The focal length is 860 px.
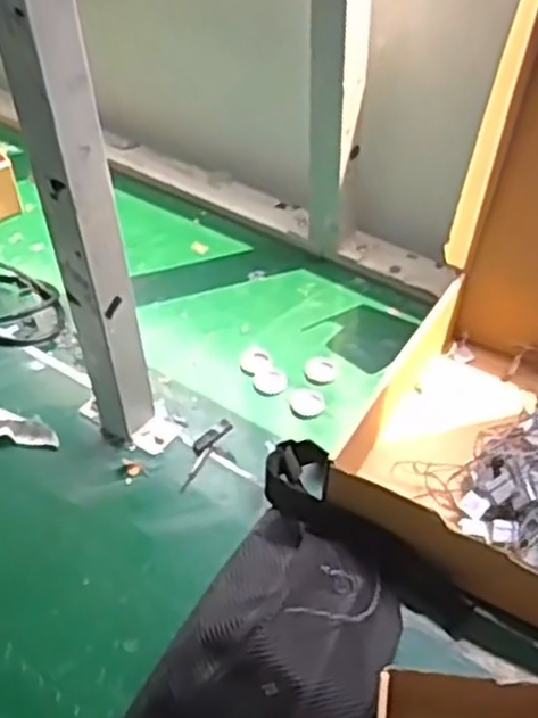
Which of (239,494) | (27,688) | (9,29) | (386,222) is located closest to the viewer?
(9,29)

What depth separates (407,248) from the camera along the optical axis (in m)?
1.046

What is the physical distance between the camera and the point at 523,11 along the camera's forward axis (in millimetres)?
736

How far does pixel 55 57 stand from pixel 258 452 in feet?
1.364

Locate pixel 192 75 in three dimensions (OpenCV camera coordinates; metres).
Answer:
(-0.095, -0.343, 1.112)

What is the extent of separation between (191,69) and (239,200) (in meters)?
0.165

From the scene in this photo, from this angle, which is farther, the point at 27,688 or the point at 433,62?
the point at 433,62

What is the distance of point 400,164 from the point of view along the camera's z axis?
1013 mm

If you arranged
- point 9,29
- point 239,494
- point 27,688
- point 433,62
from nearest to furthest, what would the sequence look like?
point 9,29, point 27,688, point 239,494, point 433,62

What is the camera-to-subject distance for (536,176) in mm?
858

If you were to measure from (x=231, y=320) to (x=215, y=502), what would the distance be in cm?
26.4

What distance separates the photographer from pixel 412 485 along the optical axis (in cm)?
77.0

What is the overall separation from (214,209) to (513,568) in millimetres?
630

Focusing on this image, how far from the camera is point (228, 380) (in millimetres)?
900

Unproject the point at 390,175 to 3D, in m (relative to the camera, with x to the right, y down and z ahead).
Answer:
(0.138, -0.205, 1.024)

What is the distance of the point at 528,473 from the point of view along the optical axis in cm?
75.3

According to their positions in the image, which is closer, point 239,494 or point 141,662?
point 141,662

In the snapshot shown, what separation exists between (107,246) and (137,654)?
1.069 feet

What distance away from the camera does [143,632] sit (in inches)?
26.78

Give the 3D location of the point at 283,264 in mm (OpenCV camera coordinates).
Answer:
(17, -108, 1034)

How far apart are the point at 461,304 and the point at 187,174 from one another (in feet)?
1.406

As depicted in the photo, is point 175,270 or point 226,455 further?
point 175,270

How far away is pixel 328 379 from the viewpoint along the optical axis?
89.4 cm
